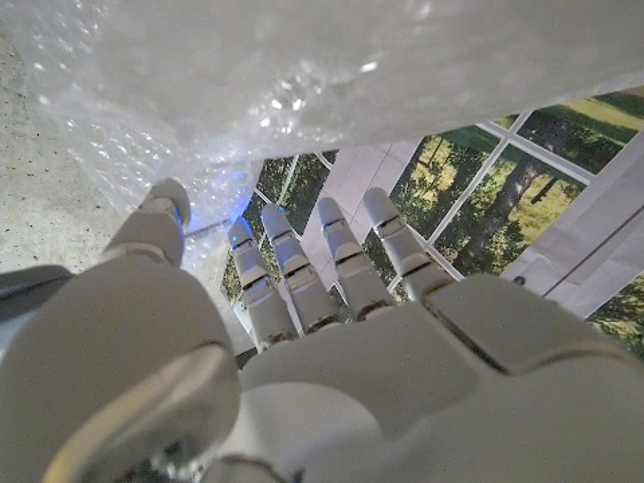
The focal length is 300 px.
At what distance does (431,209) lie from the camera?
0.571 m

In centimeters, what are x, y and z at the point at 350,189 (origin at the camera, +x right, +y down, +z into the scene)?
(6.0, -10.5, 67.9)

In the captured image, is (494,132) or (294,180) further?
(294,180)

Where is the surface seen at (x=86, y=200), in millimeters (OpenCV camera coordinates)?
(-603, -97, 703)

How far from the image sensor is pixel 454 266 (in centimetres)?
54.3

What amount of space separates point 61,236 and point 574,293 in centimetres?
105.0

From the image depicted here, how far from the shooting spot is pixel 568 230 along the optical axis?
0.449 metres

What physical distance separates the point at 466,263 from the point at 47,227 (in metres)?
0.931

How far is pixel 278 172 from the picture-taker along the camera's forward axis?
83.5 cm

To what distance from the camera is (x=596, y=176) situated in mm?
432

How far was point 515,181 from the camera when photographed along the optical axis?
19.21 inches

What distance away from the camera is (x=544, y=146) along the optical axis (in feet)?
1.522

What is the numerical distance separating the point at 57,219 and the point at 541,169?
99.1cm

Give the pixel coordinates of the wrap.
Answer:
[271,67]

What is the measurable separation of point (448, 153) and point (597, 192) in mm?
197

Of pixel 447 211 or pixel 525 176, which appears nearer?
pixel 525 176

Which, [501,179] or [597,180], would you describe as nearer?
[597,180]

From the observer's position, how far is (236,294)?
1.014m
